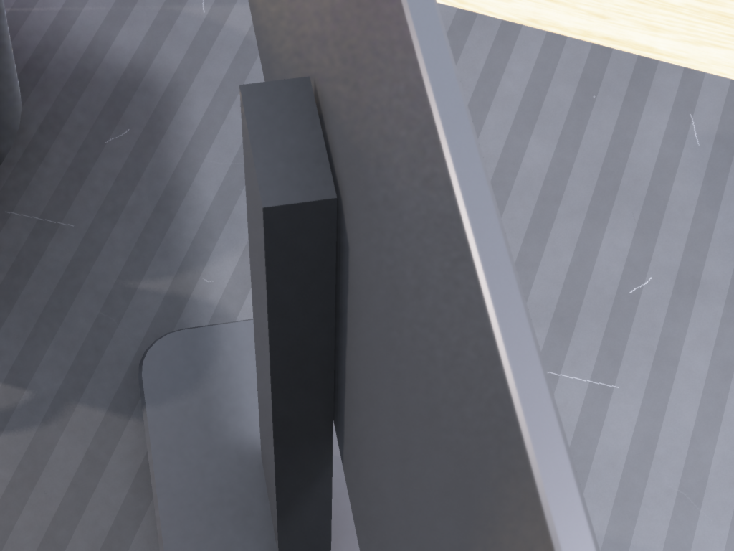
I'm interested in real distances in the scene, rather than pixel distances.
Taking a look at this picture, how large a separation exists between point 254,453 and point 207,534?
0.159ft

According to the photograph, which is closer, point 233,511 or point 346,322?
point 346,322

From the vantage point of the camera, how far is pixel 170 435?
78.2 centimetres

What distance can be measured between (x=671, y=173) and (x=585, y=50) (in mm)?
102

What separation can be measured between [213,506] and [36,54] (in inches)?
12.76

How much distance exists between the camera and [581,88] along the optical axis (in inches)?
36.78

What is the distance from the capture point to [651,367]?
82.4cm

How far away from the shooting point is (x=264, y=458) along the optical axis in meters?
0.74

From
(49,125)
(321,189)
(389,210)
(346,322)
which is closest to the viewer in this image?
(389,210)

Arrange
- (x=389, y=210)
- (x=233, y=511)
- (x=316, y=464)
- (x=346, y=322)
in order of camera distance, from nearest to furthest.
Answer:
(x=389, y=210) → (x=346, y=322) → (x=316, y=464) → (x=233, y=511)

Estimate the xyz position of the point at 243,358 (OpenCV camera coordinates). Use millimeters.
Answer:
(-63, 42, 809)

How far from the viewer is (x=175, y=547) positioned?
2.451 feet

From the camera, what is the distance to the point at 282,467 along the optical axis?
0.67 meters

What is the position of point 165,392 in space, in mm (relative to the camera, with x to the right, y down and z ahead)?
(-101, 58, 796)

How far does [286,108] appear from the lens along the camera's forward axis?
1.804 feet

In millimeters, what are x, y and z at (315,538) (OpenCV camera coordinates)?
(-24, 122, 735)

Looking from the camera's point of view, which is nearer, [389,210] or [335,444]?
[389,210]

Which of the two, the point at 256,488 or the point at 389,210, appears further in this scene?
the point at 256,488

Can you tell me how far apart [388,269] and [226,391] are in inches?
14.44

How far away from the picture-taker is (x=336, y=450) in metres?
0.78

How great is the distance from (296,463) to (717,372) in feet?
0.86

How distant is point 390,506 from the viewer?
0.51 m

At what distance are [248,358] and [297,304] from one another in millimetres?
239
